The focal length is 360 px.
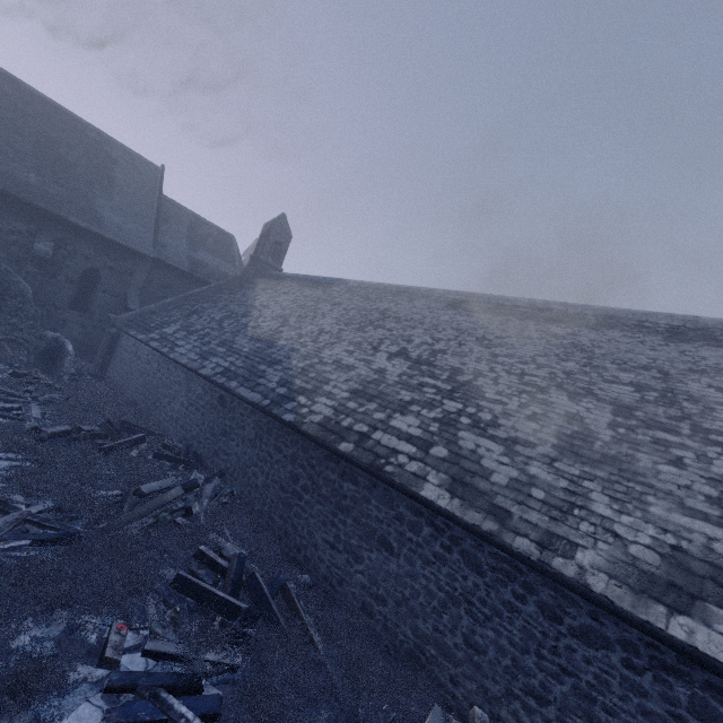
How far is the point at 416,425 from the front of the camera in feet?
26.1

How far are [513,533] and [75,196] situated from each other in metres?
24.7

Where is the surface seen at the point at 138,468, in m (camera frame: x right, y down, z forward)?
(-5.66, 2.71, 9.17)

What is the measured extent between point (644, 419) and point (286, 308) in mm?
13339

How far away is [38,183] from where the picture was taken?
17.7 m

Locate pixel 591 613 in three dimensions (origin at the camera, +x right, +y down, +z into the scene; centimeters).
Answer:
(299, 328, 470)

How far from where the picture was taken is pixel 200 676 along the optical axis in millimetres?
4598

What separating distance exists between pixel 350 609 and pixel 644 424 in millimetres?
6635

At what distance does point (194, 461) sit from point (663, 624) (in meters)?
11.4

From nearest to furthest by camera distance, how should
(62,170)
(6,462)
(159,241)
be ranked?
(6,462) < (62,170) < (159,241)

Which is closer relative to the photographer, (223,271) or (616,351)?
(616,351)

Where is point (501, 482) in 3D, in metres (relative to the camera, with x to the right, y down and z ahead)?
(2.42, 2.11, 6.27)

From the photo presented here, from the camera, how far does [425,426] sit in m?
7.88

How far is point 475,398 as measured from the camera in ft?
28.0

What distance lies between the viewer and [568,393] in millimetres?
8195

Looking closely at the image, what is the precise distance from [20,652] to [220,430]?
22.4 ft

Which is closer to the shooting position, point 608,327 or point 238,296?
point 608,327

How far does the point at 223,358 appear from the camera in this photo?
509 inches

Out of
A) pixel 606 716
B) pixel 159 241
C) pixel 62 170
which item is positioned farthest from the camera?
pixel 159 241

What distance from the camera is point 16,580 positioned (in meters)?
4.86

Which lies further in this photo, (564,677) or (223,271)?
(223,271)

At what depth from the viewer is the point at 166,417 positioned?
1333cm

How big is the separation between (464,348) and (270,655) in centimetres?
846
